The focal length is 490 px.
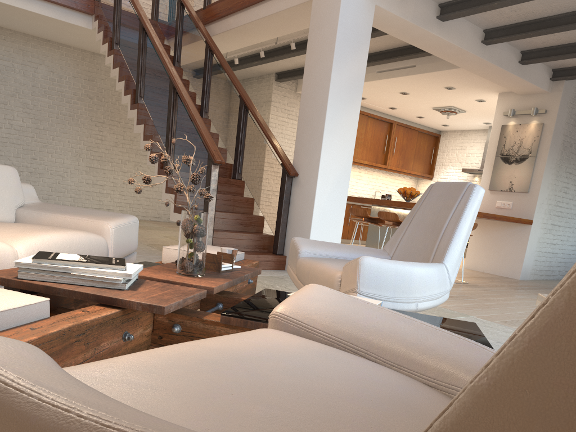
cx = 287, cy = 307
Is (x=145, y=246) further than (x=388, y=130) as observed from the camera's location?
No

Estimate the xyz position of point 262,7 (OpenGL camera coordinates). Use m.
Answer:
(-0.31, 3.64, -5.94)

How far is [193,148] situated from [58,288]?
3.74 meters

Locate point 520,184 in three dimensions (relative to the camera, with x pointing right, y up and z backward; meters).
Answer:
(3.56, 1.88, -7.51)

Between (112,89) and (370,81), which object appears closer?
(370,81)

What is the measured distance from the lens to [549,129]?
23.5 feet

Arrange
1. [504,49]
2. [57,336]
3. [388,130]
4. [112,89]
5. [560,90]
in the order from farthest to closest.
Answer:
1. [388,130]
2. [112,89]
3. [560,90]
4. [504,49]
5. [57,336]

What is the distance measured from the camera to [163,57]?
17.8 ft

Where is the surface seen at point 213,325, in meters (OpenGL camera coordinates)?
(-0.27, -0.06, -1.77)

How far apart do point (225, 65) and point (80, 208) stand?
360 centimetres

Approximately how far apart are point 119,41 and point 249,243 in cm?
360

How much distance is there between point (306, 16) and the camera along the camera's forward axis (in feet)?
18.7

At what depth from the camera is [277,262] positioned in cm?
533

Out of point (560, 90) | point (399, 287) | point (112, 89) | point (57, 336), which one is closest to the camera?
point (57, 336)

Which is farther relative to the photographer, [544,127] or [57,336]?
[544,127]

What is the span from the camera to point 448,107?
913 cm

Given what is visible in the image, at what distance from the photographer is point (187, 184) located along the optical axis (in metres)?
5.15

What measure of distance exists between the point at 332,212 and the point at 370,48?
11.4 ft

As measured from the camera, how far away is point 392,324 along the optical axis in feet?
3.86

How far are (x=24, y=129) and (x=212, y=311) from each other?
8.04 m

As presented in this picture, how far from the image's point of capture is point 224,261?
95.3 inches

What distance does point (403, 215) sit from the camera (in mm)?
6724

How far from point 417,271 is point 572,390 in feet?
7.53
